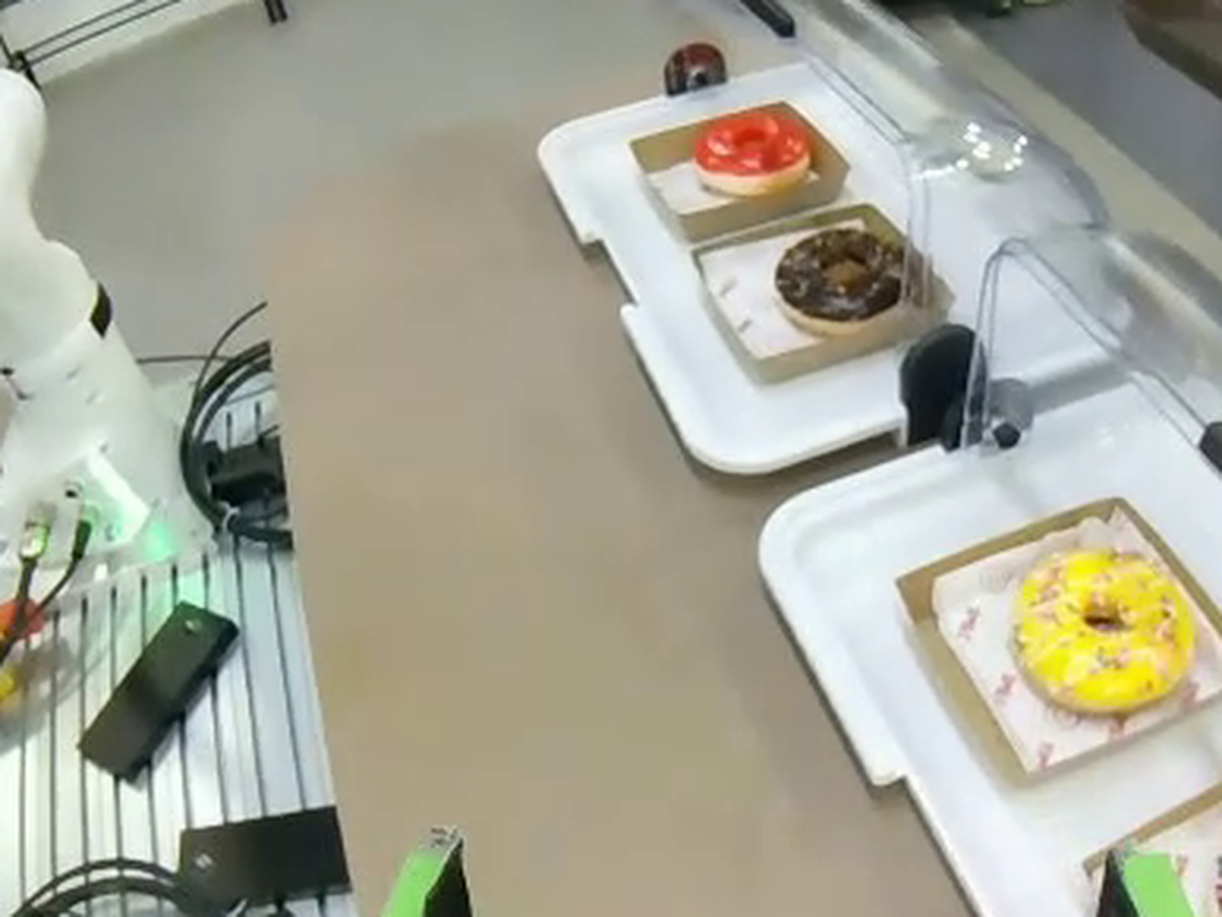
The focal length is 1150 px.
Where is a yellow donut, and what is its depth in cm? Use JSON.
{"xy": [1103, 619], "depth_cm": 56.5}
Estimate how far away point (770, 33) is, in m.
0.664
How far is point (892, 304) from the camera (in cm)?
73.7
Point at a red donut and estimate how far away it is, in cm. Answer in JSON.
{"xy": [754, 152], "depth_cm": 85.4}
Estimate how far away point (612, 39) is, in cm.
290.2
